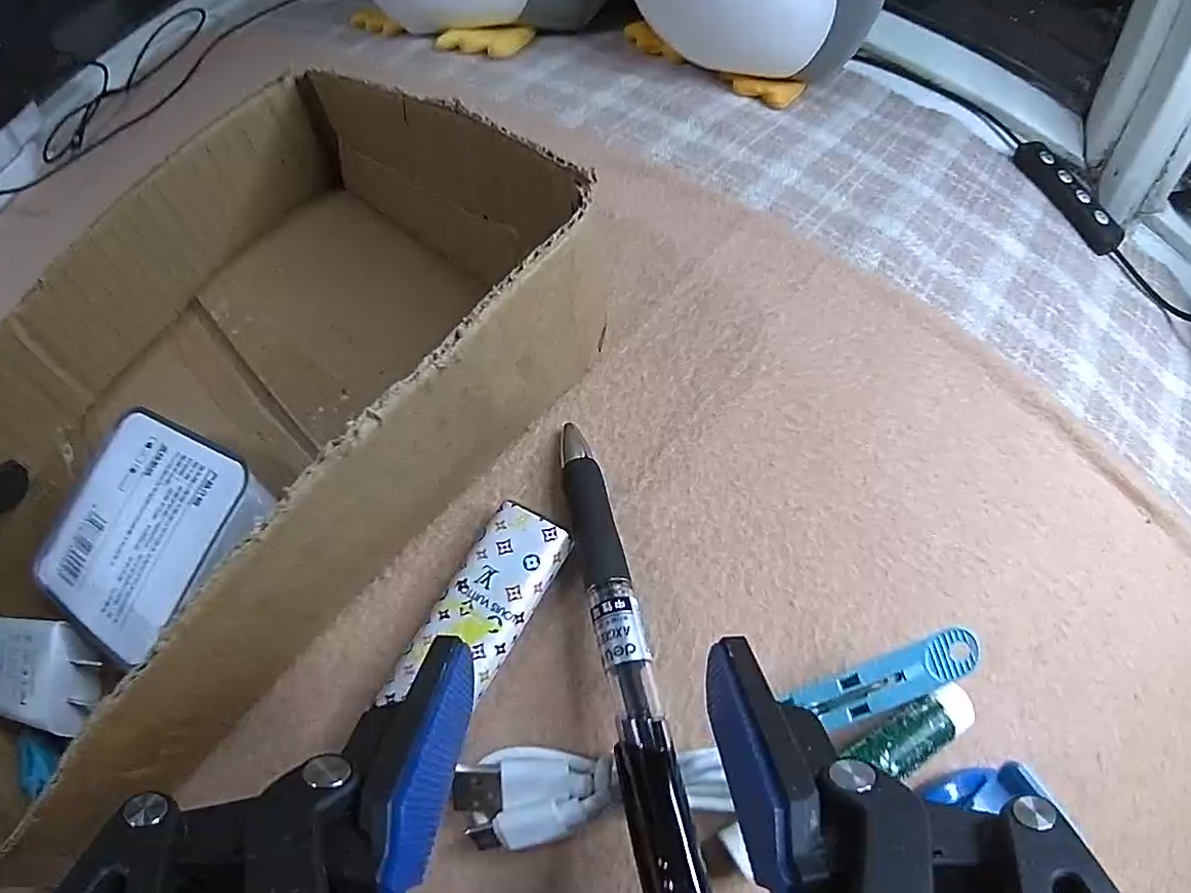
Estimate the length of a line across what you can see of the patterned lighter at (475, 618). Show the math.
True span ≈ 2.3 cm
Edges: (441, 596), (515, 644)
Span in the image = √((515 - 441)² + (644 - 596)²) = 88 px
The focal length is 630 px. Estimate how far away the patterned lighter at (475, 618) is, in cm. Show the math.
Distance from the camera = focal length · true span / span in the image = 630 · 2.3 / 88 = 16.5 cm
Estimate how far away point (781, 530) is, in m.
0.17
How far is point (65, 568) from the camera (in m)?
0.14
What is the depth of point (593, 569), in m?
0.15
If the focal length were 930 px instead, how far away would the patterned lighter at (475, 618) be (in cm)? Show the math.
Distance from the camera = focal length · true span / span in the image = 930 · 2.3 / 88 = 24.3 cm
